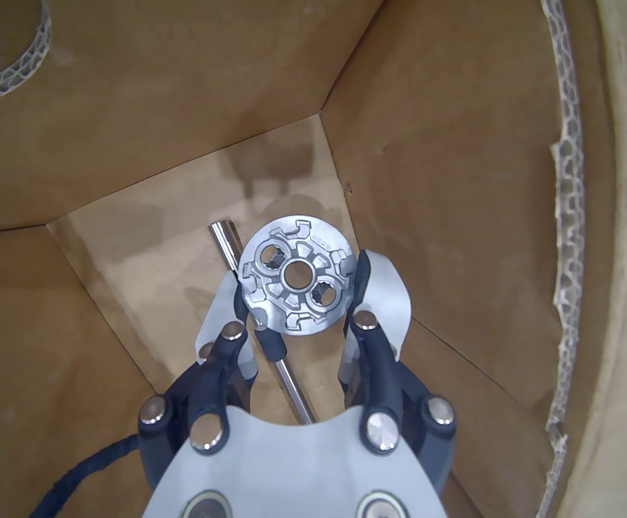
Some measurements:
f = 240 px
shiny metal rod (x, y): (293, 386)
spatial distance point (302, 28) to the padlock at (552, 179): no padlock in this image
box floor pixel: (147, 274)
